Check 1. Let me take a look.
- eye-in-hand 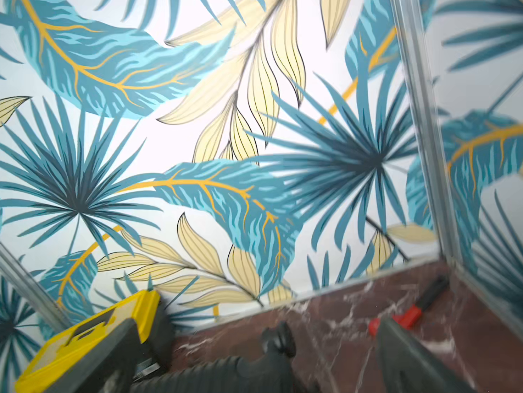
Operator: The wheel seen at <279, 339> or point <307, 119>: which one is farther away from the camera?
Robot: point <307, 119>
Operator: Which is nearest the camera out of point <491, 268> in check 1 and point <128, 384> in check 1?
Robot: point <128, 384> in check 1
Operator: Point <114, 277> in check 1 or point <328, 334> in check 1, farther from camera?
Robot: point <114, 277> in check 1
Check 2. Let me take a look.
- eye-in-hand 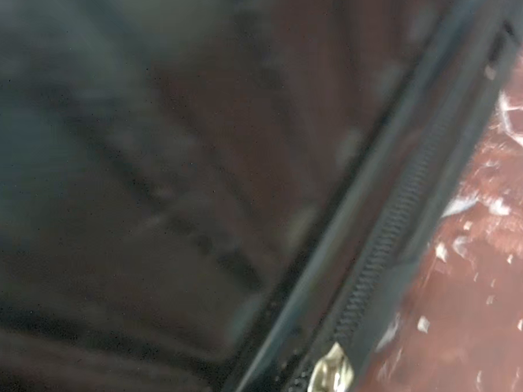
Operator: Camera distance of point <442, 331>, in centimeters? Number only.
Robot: 18.7
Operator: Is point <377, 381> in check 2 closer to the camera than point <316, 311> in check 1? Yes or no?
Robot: yes
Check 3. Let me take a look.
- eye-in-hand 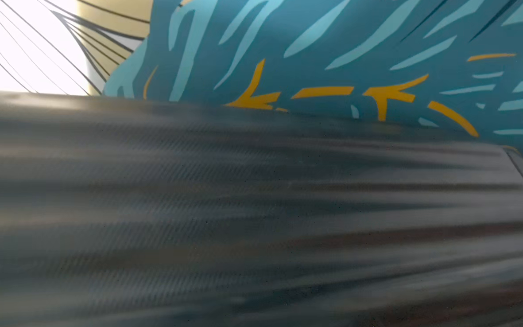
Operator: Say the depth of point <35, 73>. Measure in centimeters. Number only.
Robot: 19.3
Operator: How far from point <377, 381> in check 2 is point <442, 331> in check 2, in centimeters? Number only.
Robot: 4.1
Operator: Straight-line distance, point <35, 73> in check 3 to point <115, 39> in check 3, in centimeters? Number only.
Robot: 7.2
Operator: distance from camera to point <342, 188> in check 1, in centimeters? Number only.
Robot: 61.6
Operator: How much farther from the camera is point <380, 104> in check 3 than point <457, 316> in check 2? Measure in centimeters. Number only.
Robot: 4.3
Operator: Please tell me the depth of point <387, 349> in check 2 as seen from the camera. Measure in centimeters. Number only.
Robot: 19.2
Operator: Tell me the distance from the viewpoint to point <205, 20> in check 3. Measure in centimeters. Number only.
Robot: 17.0
